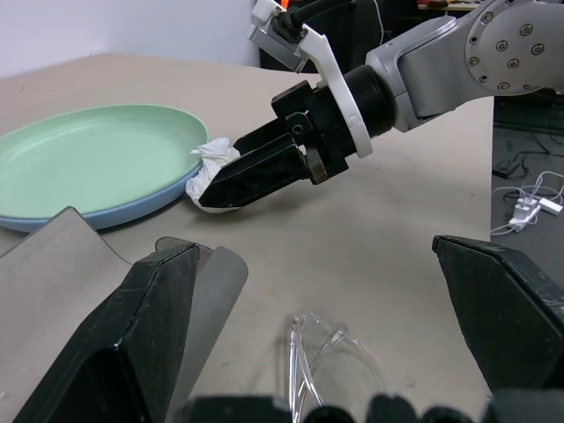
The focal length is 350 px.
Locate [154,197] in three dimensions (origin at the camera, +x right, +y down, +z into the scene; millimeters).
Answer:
(-94, -12, 255)

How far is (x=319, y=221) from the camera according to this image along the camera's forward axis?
0.264m

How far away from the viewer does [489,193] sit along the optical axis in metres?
0.292

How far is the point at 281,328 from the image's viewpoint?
0.188 m

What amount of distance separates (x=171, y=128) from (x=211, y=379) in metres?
0.288

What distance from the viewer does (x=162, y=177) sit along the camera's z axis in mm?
300

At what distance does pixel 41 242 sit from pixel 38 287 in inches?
0.91

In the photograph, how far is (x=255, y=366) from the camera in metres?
0.171

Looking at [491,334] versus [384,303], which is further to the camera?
[384,303]

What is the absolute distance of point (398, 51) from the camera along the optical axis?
212 mm

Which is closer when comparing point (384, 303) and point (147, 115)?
point (384, 303)

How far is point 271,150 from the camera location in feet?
0.741

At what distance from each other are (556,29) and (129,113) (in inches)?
14.98

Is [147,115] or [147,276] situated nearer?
[147,276]

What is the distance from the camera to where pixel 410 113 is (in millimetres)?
224

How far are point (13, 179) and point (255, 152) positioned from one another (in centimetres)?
22.2

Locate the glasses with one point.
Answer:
[330, 352]

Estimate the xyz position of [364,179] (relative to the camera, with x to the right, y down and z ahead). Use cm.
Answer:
(7.4, -3.1, 31.2)
